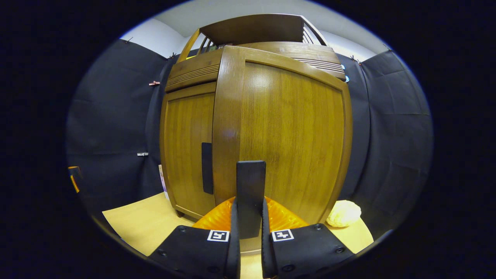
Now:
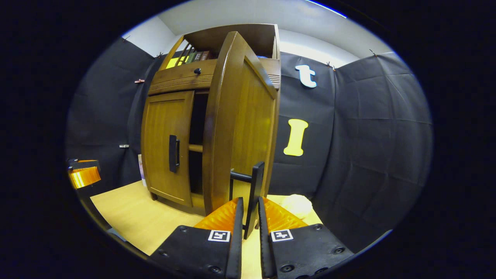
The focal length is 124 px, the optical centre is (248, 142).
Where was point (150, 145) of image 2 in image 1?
[172, 151]
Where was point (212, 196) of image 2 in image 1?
moved
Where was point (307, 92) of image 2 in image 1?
hidden
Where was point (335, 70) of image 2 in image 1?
[360, 64]
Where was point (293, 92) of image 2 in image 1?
hidden
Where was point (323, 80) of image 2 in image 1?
[352, 74]
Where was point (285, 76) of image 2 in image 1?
hidden
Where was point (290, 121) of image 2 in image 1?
hidden
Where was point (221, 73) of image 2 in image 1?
moved
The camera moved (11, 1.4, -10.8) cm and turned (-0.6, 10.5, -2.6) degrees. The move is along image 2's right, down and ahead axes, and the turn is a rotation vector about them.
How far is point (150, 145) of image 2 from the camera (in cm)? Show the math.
Match in image 1: (172, 151)
Lens distortion: too large to triangulate
Estimated depth ≈ 39.4 cm
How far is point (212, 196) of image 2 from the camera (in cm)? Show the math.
Match in image 1: it moved, so can't triangulate
Estimated depth ≈ 12.9 cm
